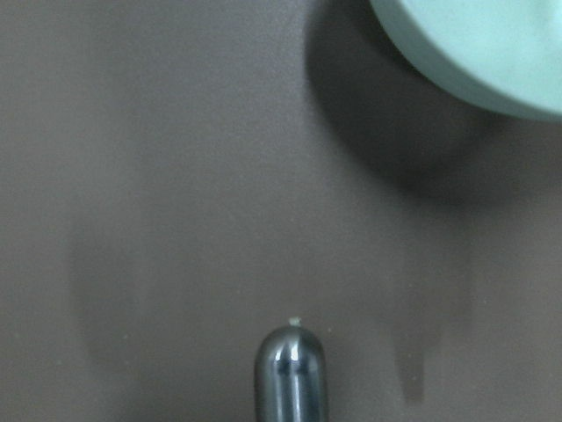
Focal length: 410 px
(1) How far from the camera would you say the point at x=141, y=174 is in meters? Digits only.
Solution: 0.158
(2) Give me the range from the camera to the point at x=320, y=45. (in meters) Digits only.
Solution: 0.159
(3) i need the depth for the point at x=481, y=337
(in meters) Digits only.
Solution: 0.162
(4) What is the distance between the camera and the point at x=45, y=269 in meters? Digits only.
Solution: 0.158
(5) The point at x=320, y=45 and the point at x=141, y=174: distance in meters? Digits only.
Solution: 0.086
